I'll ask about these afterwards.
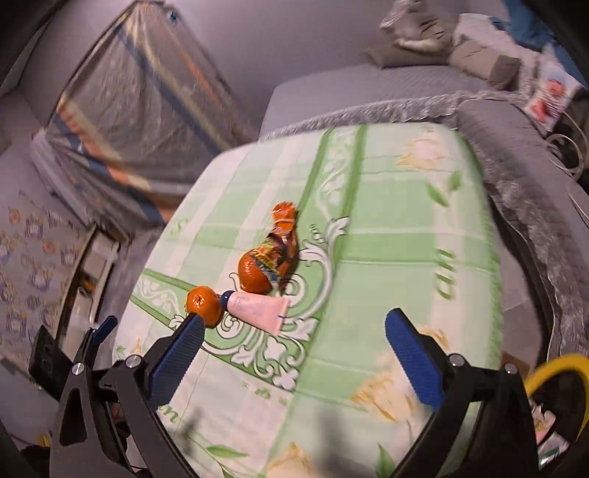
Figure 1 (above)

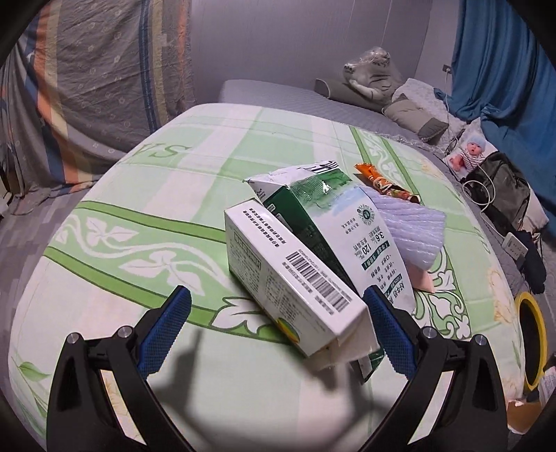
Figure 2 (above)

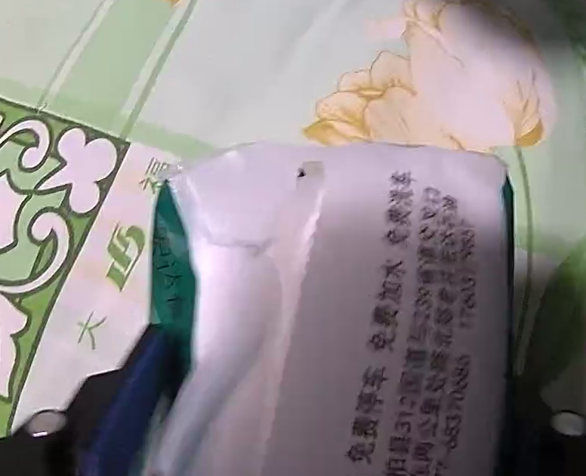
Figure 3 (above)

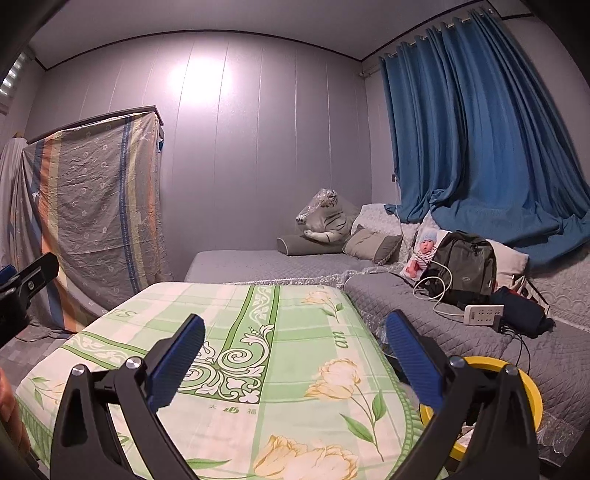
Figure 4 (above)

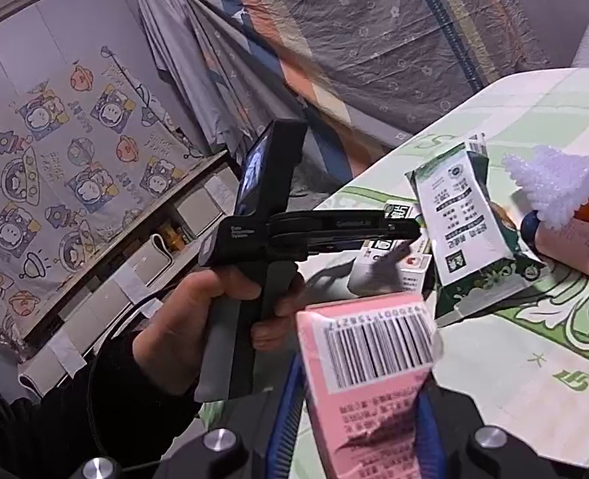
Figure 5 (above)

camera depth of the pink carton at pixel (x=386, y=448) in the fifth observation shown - 9.6 cm
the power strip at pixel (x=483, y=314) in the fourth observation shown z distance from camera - 63.0 cm
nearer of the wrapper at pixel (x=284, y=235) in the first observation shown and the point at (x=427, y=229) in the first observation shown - the point at (x=427, y=229) in the first observation shown
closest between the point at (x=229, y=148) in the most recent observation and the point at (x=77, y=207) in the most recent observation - the point at (x=77, y=207) in the most recent observation
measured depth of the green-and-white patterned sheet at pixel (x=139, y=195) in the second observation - 21.5 cm
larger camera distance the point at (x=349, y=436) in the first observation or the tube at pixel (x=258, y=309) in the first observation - the tube at pixel (x=258, y=309) in the first observation
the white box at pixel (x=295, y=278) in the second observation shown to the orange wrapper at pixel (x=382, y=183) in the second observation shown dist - 23.3 cm
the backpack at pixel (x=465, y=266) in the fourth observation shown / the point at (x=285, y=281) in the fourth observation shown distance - 100.3 cm
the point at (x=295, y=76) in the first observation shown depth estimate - 139.6 cm
